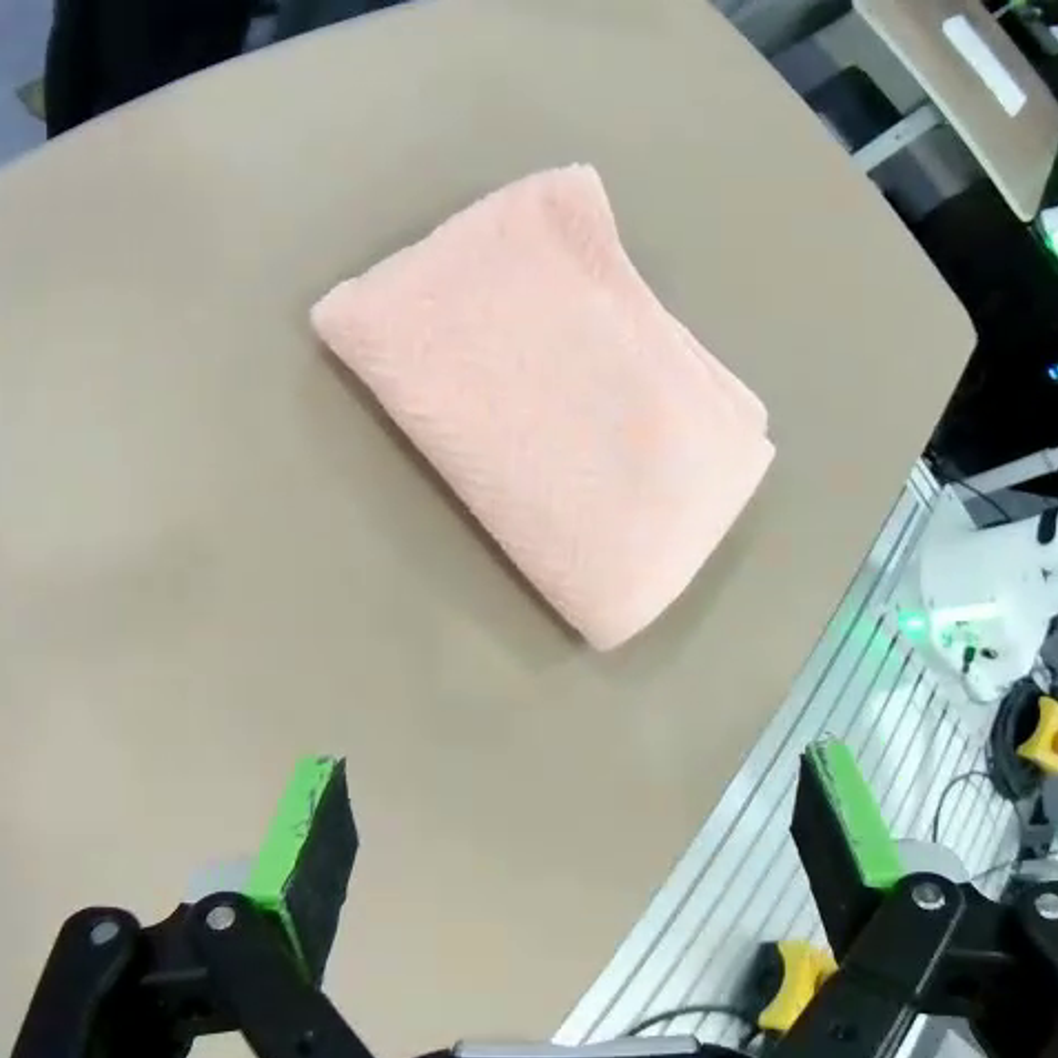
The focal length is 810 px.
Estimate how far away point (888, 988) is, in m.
0.079
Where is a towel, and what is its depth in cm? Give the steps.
Position in the image: (546, 389)
Edge pixels: (435, 229), (711, 551)
Size in pixels = √((711 − 435)² + (551 − 229)²) = 424 px
Real size ≈ 24.5 cm
Distance = focal length × real size ÷ size in pixels = 810 × 24.5 ÷ 424 = 46.8 cm
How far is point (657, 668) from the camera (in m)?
0.501
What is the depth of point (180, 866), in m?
0.331
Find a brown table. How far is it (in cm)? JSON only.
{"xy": [94, 557], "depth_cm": 34.6}
